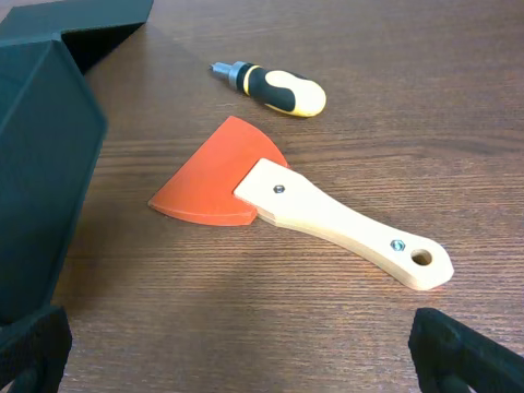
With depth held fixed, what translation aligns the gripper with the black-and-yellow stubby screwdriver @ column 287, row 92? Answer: 34 millimeters right, 32 millimeters up
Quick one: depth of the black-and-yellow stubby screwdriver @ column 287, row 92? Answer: about 261 millimeters
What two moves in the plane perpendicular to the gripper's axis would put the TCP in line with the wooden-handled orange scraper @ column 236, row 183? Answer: 3 millimeters left, 21 millimeters down
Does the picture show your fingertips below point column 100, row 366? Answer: no
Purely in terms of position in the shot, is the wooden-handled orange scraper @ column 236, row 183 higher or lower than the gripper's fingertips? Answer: higher
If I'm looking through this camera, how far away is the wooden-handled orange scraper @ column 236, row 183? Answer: about 237 millimeters
